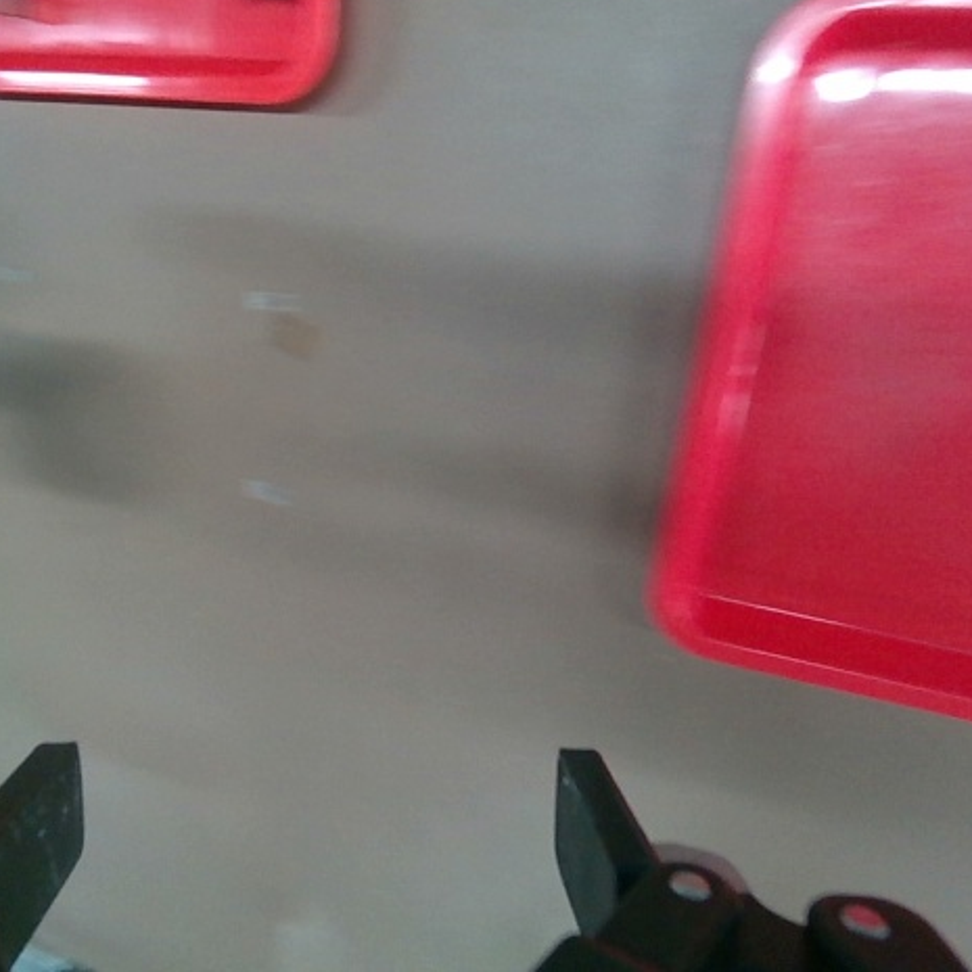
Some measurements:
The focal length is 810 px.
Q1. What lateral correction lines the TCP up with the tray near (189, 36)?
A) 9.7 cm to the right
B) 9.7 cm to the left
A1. B

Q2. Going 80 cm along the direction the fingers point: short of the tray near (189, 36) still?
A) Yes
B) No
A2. B

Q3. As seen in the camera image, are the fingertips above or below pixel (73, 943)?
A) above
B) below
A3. A

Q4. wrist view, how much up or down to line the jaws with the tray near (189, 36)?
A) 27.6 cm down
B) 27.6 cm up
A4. B

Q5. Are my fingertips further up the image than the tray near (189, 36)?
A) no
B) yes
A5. A

